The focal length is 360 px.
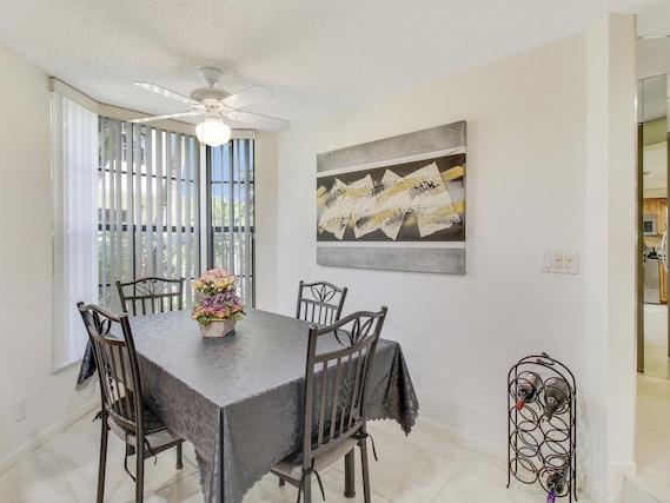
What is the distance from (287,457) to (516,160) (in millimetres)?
1995

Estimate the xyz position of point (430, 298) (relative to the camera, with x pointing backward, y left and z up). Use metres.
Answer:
(-2.51, -0.66, -0.33)

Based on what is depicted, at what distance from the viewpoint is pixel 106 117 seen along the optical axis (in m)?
2.84

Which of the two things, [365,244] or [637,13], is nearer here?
[637,13]

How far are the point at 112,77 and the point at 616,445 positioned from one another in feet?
11.9

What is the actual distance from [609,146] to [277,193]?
2644mm

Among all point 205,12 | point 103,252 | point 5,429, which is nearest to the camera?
point 205,12

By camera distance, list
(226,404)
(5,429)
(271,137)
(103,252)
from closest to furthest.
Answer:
(226,404) → (5,429) → (103,252) → (271,137)

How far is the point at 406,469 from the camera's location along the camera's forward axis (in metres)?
2.10

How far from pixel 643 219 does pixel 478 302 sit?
2.12 meters

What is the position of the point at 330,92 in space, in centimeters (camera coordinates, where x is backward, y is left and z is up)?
(-266, 4, 119)

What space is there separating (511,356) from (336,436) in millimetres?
1290

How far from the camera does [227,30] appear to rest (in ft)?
5.97

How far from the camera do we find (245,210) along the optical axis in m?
3.61

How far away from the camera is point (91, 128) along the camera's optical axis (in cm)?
273

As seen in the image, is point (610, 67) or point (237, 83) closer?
point (610, 67)

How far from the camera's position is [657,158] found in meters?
3.33

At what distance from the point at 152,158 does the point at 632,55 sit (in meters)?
3.39

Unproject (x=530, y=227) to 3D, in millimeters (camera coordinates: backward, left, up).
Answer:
(-2119, -1129, 137)

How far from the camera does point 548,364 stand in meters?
2.02

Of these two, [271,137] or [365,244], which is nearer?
[365,244]

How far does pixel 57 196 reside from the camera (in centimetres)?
240

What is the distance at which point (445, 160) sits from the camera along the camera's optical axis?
2.38m
